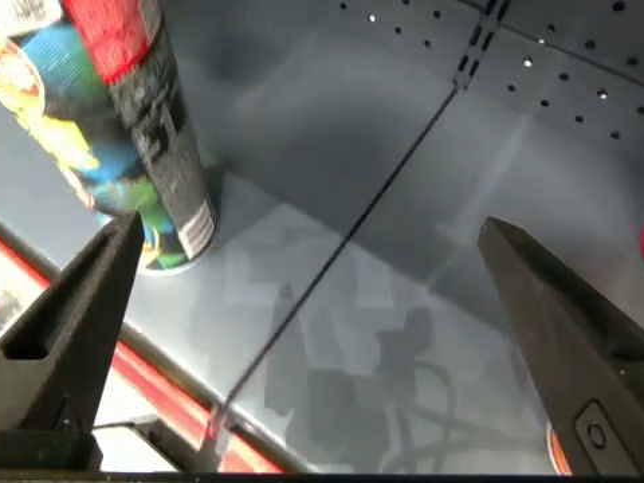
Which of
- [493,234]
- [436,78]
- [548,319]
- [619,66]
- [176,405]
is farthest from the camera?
[436,78]

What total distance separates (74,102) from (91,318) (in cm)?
8.3

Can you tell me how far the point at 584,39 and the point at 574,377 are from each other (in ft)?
0.916

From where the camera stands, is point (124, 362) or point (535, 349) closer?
point (535, 349)

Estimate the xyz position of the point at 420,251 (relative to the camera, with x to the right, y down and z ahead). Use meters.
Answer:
(0.063, 0.006, 0.291)

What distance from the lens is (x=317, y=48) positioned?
36.7 cm

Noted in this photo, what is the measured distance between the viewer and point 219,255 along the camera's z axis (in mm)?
279

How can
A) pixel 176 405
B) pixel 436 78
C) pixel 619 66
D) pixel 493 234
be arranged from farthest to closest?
pixel 436 78
pixel 619 66
pixel 176 405
pixel 493 234

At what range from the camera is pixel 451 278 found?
0.283m

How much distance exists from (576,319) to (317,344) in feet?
0.602

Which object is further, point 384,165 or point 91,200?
point 384,165

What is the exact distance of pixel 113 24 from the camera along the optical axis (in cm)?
12.2

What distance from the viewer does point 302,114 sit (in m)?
0.338

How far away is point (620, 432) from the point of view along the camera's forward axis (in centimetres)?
7.6

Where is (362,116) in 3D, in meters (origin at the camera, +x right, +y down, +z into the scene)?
(0.031, -0.097, 0.341)

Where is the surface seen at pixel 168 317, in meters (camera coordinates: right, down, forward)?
(-0.093, 0.046, 0.257)

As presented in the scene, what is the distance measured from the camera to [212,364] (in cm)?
24.8

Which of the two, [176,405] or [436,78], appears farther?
[436,78]

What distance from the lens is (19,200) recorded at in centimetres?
28.2

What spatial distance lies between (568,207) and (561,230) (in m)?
0.020

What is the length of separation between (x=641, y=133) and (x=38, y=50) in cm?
35.2

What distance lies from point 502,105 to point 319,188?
6.34 inches

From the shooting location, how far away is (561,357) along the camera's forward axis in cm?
9.0
